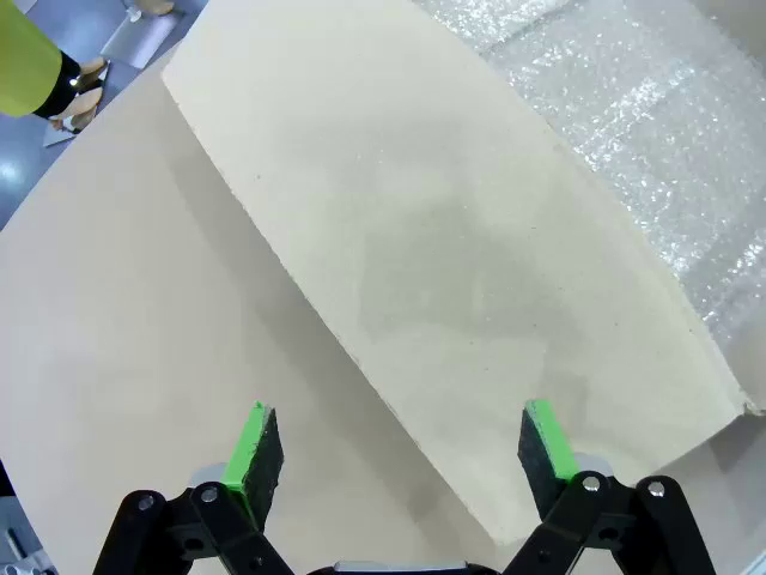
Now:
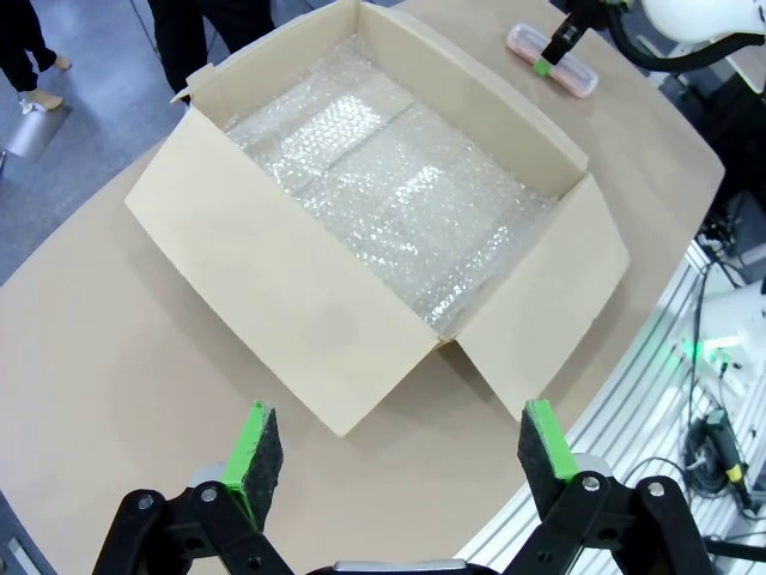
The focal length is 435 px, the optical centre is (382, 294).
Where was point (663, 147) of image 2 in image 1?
out of view
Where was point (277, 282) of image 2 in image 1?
[421, 232]
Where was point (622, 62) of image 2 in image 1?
out of view
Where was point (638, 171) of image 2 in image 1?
out of view
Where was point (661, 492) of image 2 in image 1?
on the gripper
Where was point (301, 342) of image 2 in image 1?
[461, 370]
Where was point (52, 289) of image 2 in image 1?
[67, 216]
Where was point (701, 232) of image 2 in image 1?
out of view
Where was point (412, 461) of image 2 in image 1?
[597, 558]
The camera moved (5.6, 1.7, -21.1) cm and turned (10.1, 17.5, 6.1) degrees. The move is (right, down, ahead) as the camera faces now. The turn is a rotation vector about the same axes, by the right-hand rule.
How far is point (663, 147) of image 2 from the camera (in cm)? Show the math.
Match in image 1: out of view, so can't triangulate
Depth ≈ 60.1 cm
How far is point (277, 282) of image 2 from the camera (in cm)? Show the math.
Match in image 1: (421, 232)
Lens distortion: small
Corrected for the turn = (421, 232) rotated by (-10.1, -17.5, -6.1) degrees = (284, 312)
Parallax in y = 312 - 282 = 30 px
Pixels from centre = 312 - 294 = 18 px
Depth = (focal length * move down - pixels from centre * move ahead) / parallax = (435 * 1.7 - 18 * (-21.1)) / 30 = (739.5 - (-379.8)) / 30 = 1119.3 / 30 = 37.3 cm
